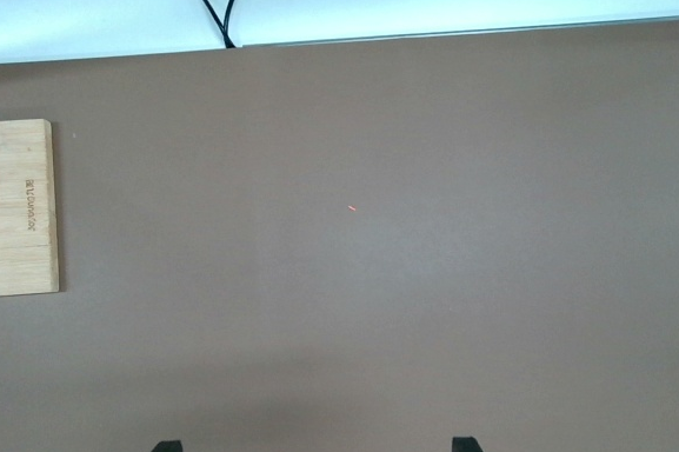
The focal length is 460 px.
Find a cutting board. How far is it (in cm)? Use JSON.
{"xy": [12, 197], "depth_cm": 61.0}
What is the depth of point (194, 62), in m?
0.638
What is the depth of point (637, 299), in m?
0.634
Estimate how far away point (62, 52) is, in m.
0.635
